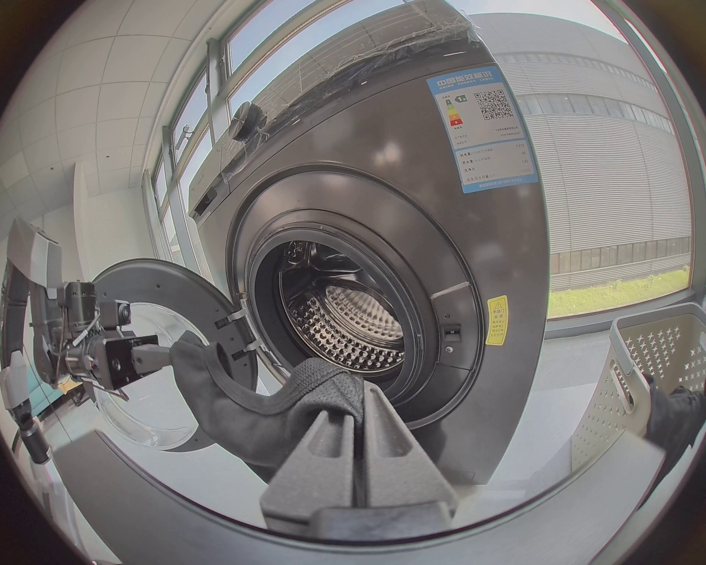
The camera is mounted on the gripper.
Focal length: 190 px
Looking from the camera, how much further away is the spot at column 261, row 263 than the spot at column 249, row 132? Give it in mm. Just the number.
96

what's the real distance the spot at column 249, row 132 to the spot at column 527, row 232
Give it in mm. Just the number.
351

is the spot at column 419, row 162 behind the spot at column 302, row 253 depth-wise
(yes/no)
No

